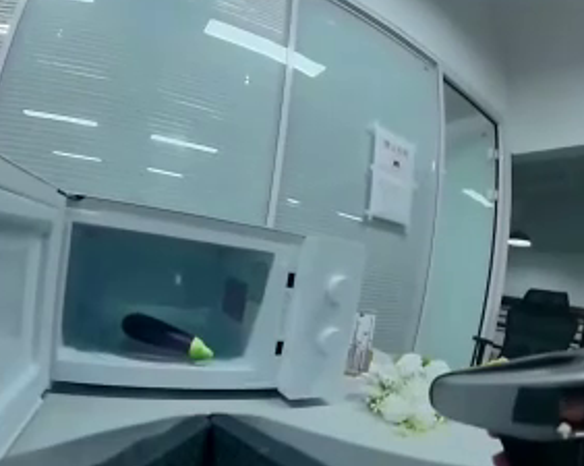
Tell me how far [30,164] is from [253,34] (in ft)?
3.364

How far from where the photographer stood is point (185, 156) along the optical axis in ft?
3.480

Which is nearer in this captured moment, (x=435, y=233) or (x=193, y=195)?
(x=193, y=195)

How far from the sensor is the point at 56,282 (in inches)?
11.17

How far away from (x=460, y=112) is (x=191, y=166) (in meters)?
2.083

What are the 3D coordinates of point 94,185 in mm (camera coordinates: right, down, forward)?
(-636, -173, 886)

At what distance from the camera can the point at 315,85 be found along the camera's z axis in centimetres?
139.4

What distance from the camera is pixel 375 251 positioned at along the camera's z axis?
5.218 ft

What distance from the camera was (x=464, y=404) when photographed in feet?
0.493

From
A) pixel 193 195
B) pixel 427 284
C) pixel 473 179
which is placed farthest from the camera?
pixel 473 179

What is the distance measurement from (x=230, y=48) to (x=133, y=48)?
386 millimetres

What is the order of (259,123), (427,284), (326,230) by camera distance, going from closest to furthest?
(259,123)
(326,230)
(427,284)

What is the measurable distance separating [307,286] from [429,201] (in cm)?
162.6

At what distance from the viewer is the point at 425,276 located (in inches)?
72.38

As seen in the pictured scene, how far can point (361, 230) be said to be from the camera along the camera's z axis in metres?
1.531

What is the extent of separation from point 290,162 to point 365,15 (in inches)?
41.49

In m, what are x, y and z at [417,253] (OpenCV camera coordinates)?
(0.707, 0.107, 1.785)

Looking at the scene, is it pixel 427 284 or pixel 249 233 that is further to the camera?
pixel 427 284

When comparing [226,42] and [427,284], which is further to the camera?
[427,284]

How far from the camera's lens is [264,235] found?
1.436 ft

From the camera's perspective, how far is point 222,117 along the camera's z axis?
1.142 meters

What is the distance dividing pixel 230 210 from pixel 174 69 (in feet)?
1.873

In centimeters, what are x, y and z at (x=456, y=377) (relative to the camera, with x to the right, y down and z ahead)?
(9.5, 7.7, 16.3)
